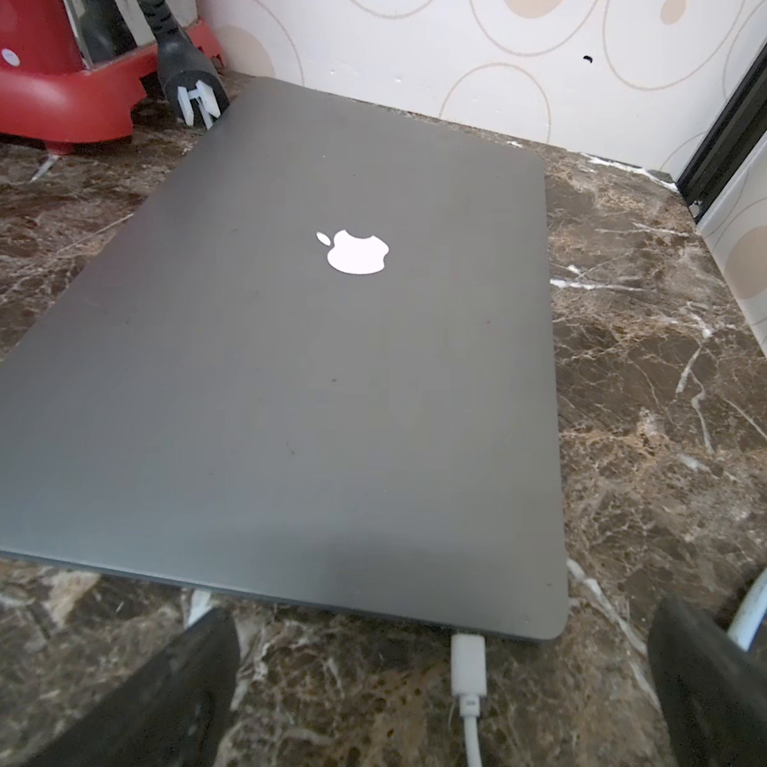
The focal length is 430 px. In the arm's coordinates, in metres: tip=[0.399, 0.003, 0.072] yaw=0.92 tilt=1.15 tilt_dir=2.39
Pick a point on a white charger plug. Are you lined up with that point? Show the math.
White charger plug: at (468, 654)
Where the gripper would land if lowered vertically: (411, 665)
Gap right in the picture ≈ 0.017 m
Gap up in the picture ≈ 0.001 m
Picture right, in the arm's axes = (cos(yaw), sin(yaw)) = (cos(0.92), sin(0.92)) = (0.606, 0.796)
Picture up, in the arm's axes = (-sin(yaw), cos(yaw)) = (-0.796, 0.606)
Move = gap right × picture right + gap up × picture up = 0.017 × (0.606, 0.796) + 0.001 × (-0.796, 0.606) = (0.010, 0.014) m
New position = tip + move = (0.399, 0.003) + (0.010, 0.014) = (0.409, 0.017) m
Distance to move = √(0.010² + 0.014²) = 0.017 m
Lined up (within 0.02 m)? 0.017 < 0.02, so yes
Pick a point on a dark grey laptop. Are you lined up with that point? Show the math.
Dark grey laptop: at (267, 372)
Where the gripper would land if lowered vertically: (411, 665)
Gap right in the picture ≈ -0.066 m
Gap up in the picture ≈ 0.090 m
Picture right, in the arm's axes = (cos(yaw), sin(yaw)) = (cos(0.92), sin(0.92)) = (0.606, 0.796)
Picture up, in the arm's axes = (-sin(yaw), cos(yaw)) = (-0.796, 0.606)
Move = gap right × picture right + gap up × picture up = -0.066 × (0.606, 0.796) + 0.090 × (-0.796, 0.606) = (-0.112, 0.002) m
New position = tip + move = (0.399, 0.003) + (-0.112, 0.002) = (0.287, 0.005) m
Distance to move = √((-0.112)² + 0.002²) = 0.112 m
Lined up (within 0.02 m)? 0.112 ≥ 0.02, so no
